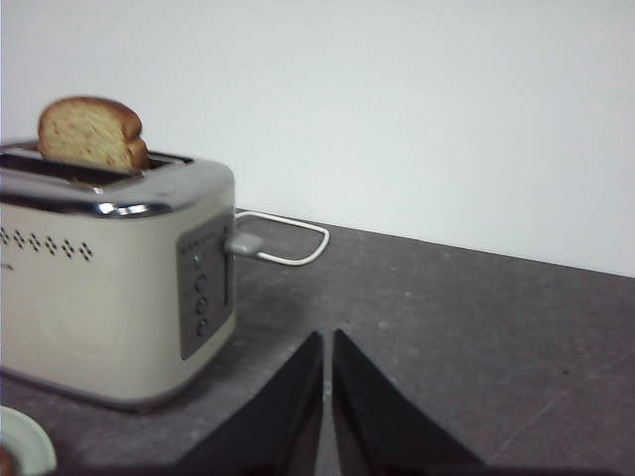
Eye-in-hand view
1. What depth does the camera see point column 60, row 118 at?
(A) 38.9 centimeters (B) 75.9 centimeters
A
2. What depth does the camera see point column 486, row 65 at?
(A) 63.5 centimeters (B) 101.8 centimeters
A
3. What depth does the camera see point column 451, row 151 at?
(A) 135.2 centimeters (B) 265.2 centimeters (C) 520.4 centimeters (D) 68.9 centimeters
D
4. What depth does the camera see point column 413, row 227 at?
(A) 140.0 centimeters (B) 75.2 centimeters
B
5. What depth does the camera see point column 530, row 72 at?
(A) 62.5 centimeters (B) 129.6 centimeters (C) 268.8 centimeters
A
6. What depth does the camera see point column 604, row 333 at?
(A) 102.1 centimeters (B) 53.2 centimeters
B
